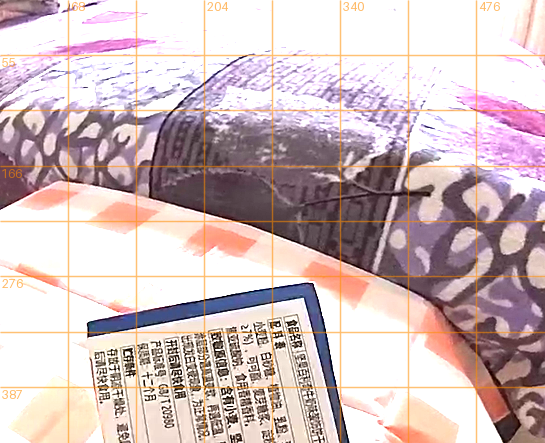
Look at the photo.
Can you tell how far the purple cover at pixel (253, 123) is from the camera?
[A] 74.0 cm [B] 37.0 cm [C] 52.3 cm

C

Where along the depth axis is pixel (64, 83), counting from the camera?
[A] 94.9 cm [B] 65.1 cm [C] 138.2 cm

B

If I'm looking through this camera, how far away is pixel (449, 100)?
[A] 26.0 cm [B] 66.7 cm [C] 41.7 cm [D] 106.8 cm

B

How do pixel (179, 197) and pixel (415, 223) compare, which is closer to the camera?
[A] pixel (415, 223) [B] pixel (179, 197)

A

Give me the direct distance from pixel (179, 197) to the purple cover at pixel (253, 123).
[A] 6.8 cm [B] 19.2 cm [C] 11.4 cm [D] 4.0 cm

C

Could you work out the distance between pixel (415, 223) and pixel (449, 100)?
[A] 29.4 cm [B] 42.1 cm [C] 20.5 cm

A

